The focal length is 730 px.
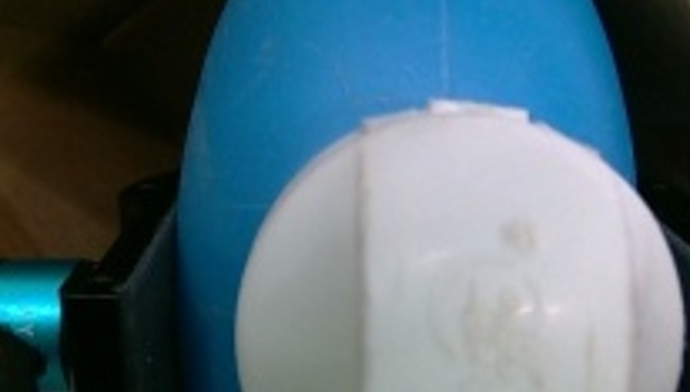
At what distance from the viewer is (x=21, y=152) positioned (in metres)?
0.124

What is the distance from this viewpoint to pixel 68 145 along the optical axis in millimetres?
148

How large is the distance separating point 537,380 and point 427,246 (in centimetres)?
1.3

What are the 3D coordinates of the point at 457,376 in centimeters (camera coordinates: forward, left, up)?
(5.5, -0.8, -1.4)

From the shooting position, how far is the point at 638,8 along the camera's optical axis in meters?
0.083

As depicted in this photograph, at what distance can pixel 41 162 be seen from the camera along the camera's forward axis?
5.10 inches

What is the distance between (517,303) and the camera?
0.180 ft

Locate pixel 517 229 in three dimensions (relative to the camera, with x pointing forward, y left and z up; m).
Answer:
(0.057, -0.013, -0.003)

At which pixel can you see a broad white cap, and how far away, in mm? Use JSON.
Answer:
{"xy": [470, 373], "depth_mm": 55}

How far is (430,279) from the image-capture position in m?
0.055

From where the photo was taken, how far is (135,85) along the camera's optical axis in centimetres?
24.1

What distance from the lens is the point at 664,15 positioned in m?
0.093

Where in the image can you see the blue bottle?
[410, 58]
